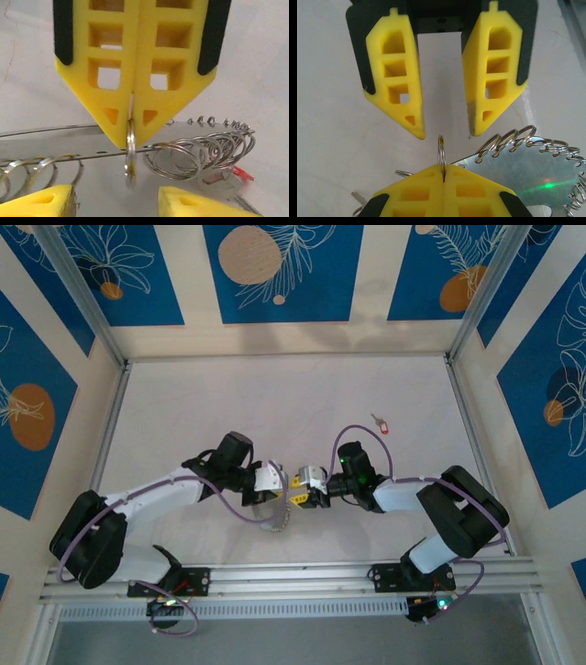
How much farther forward along the tool axis is the red tag at (239,174) than the fingertips? Roughly is fine. Write numbers in words.
Answer: Four inches.
What left-right shift would put the TCP in line with the red tag at (239,174)? Roughly is fine. Write numbers in words.
Answer: Right four inches.
